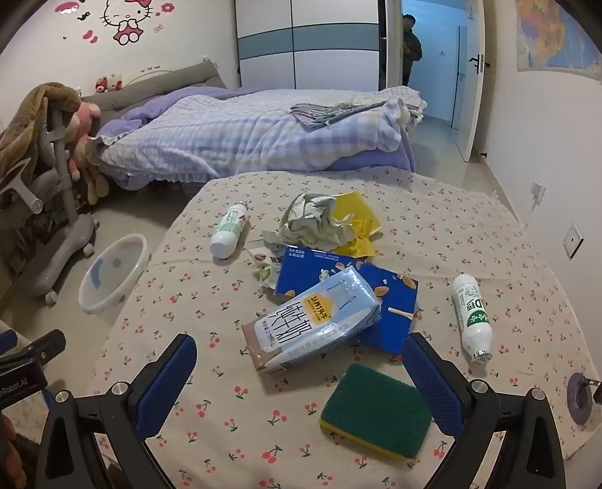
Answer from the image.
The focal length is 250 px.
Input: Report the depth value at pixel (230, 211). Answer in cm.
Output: I'd estimate 37.8 centimetres.
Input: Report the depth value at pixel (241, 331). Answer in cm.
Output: I'd estimate 25.0 centimetres.
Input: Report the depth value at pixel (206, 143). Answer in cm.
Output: I'd estimate 69.9 centimetres.
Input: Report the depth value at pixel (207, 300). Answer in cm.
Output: I'd estimate 28.3 centimetres.
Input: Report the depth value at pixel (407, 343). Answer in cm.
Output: I'd estimate 9.8 centimetres.
